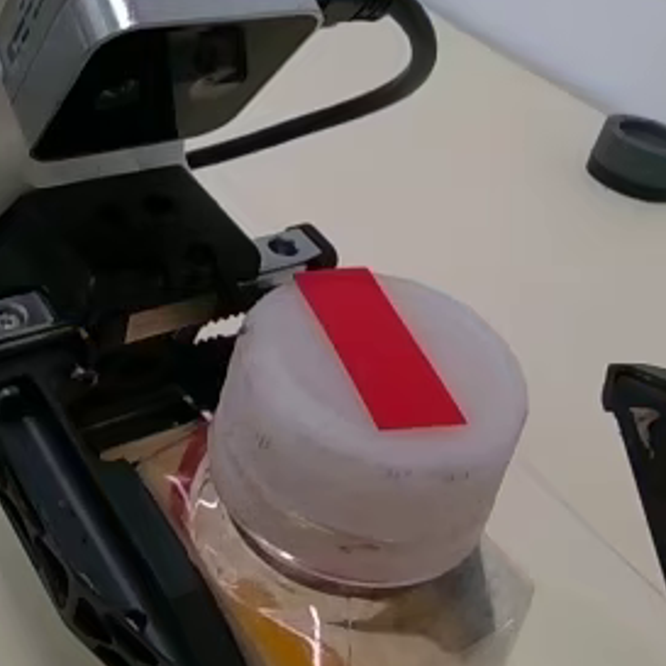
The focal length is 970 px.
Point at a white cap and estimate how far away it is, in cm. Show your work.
Location: (367, 506)
Opposite edges: (227, 383), (503, 475)
Apparent size = sqrt((503 - 227)**2 + (475 - 383)**2) = 291 px
Physical size ~ 3.8 cm
Depth = focal length * physical size / apparent size = 970 * 3.8 / 291 = 12.7 cm
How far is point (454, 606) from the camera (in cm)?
13.7
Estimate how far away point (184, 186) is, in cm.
19.0
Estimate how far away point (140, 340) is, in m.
0.175
